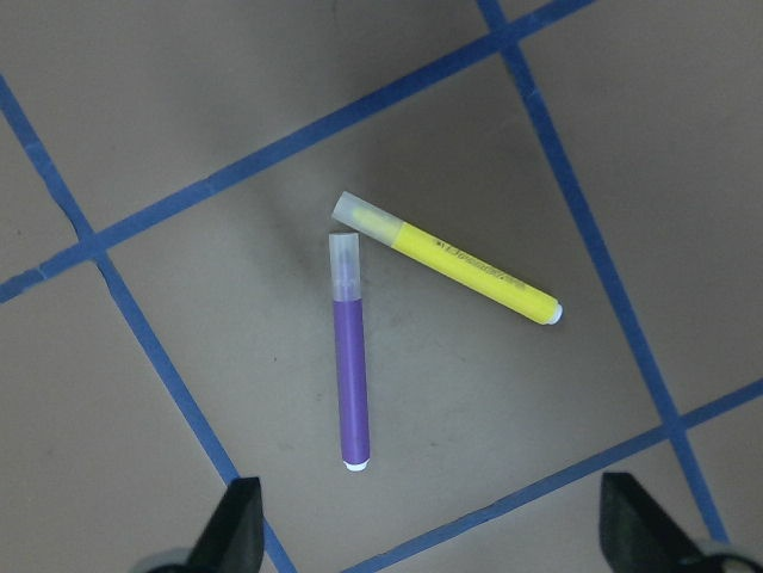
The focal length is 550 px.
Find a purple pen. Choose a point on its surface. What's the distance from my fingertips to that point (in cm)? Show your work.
Where the fingertips would meet: at (427, 487), depth ≈ 16.0 cm
Purple pen: at (342, 244), depth ≈ 28.7 cm
Forward = object depth - fingertip depth = 28.7 - 16.0 = 12.7 cm
Right of the fingertips ≈ -3.4 cm
Down from the fingertips ≈ -8.1 cm
Total distance = sqrt(forward^2 + right^2 + down^2) = sqrt(12.7^2 + (-3.4)^2 + (-8.1)^2) = 15.4 cm
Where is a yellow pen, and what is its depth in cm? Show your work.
Location: (411, 241)
Edges: (338, 204), (559, 316)
Size in the image = sqrt((559 - 338)^2 + (316 - 204)^2) = 248 px
True size ≈ 13.0 cm
Depth = focal length * true size / size in the image = 550 * 13.0 / 248 = 28.8 cm
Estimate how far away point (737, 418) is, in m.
0.318
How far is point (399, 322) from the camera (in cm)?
30.3
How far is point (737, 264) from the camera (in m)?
0.302
